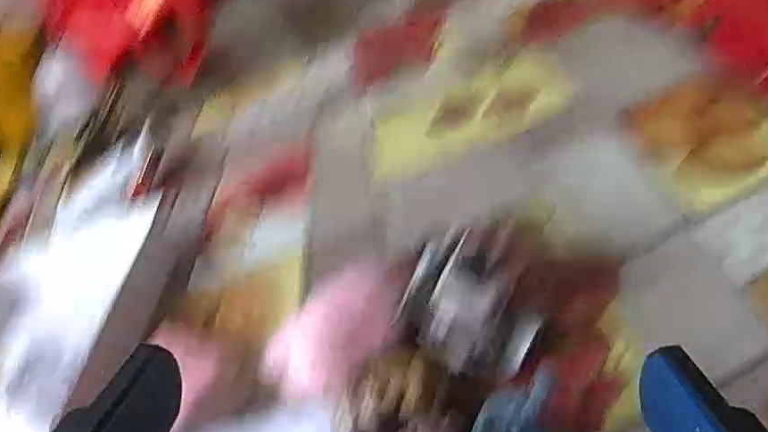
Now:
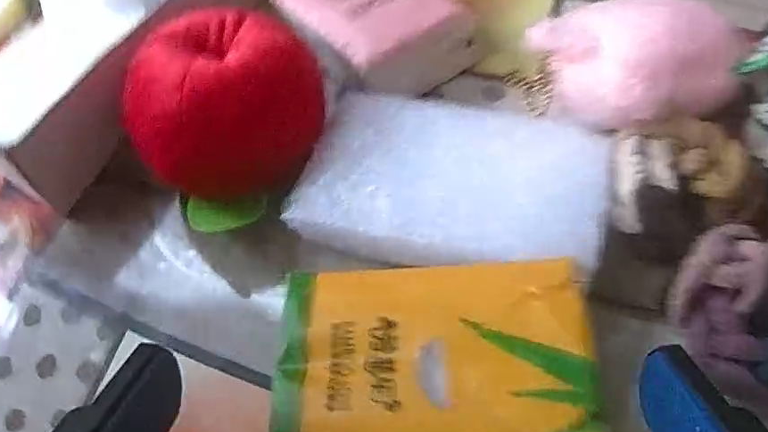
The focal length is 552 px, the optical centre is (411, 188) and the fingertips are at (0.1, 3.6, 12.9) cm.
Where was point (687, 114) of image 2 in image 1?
[376, 360]
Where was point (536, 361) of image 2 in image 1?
out of view
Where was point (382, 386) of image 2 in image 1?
out of view
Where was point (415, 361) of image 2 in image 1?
out of view
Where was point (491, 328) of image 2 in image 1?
out of view
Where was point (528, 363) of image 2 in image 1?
out of view
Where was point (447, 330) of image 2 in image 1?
out of view
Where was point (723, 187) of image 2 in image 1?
[412, 402]
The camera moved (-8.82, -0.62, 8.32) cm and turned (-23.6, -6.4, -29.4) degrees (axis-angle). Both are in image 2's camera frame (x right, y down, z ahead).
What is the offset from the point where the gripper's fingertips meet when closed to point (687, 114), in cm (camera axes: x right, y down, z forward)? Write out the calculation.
Match in image 1: (376, 360)
Lens distortion: too large to triangulate
Depth ≈ 15.6 cm
Right of the camera ≈ 8.6 cm
Down from the camera ≈ -2.3 cm
Offset = (right, down, depth) - fingertips = (8.6, -2.3, 15.6) - (0.1, 3.6, 12.9) = (8.5, -5.9, 2.7) cm
Between the fingers? no
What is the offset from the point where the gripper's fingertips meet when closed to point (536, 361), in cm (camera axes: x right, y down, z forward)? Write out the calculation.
Match in image 1: out of view, so can't triangulate
Depth ≈ 11.0 cm
Right of the camera ≈ 2.6 cm
Down from the camera ≈ 3.6 cm
Offset = (right, down, depth) - fingertips = (2.6, 3.6, 11.0) - (0.1, 3.6, 12.9) = (2.5, 0.0, -1.9) cm
Between the fingers? maybe
